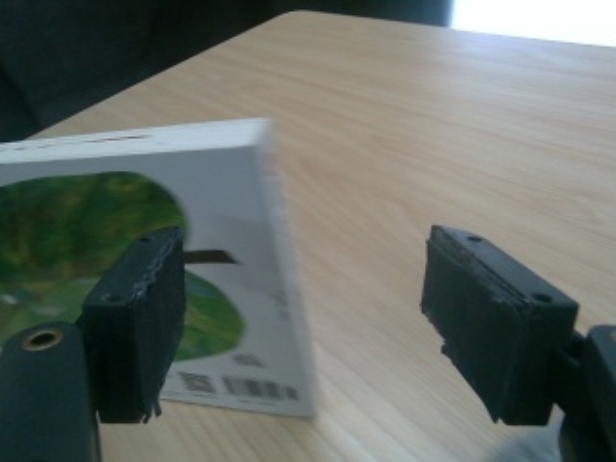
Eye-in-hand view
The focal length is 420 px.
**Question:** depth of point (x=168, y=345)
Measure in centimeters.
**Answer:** 8.3 centimetres

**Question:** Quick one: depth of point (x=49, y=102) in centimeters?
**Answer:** 101.7 centimetres

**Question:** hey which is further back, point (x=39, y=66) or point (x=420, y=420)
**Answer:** point (x=39, y=66)

